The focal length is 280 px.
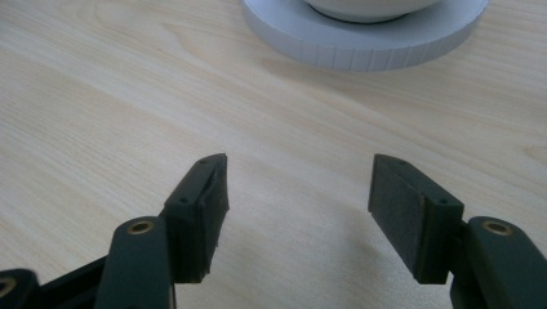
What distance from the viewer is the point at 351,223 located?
0.390 ft

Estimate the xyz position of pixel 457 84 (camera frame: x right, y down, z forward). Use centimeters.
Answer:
(10.2, -3.9, 15.4)

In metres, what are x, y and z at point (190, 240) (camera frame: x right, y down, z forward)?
(-0.019, 0.020, 0.066)

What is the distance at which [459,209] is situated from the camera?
0.067 metres

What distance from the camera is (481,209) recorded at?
0.118 m

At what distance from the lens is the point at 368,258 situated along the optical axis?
0.111 m

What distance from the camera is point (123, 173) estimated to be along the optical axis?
0.141m

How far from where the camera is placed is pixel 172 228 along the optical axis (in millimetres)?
65

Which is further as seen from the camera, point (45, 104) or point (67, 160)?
point (45, 104)

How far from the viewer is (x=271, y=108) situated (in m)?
0.155

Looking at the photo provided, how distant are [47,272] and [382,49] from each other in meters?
0.193

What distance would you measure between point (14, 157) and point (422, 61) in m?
0.235

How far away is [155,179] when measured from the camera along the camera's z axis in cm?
13.8

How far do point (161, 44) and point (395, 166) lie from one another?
174 mm

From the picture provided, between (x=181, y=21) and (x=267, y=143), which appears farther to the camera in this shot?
(x=181, y=21)

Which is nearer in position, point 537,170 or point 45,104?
point 537,170

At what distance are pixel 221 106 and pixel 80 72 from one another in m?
0.104

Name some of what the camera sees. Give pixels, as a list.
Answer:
- white bowl [363,9]
